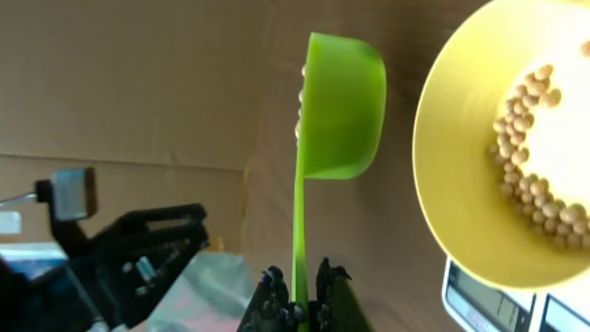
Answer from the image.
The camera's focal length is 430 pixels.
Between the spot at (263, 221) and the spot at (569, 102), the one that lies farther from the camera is the spot at (263, 221).
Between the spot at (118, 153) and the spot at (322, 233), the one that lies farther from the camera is the spot at (118, 153).
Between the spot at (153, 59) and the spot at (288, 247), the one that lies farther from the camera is the spot at (153, 59).
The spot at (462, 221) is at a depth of 21.2cm.
